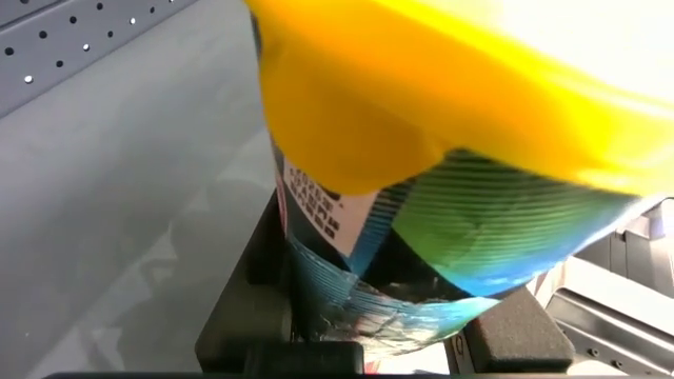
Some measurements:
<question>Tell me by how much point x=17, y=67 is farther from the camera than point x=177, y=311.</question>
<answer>1.7 inches</answer>
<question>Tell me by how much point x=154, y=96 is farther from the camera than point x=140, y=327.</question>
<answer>3.5 inches</answer>
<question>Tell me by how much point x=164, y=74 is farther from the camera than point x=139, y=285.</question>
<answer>3.6 inches</answer>
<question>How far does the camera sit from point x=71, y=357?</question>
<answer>6.9 inches</answer>
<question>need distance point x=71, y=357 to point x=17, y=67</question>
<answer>8.0 inches</answer>
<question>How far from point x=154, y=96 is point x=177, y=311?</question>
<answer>6.9 inches</answer>
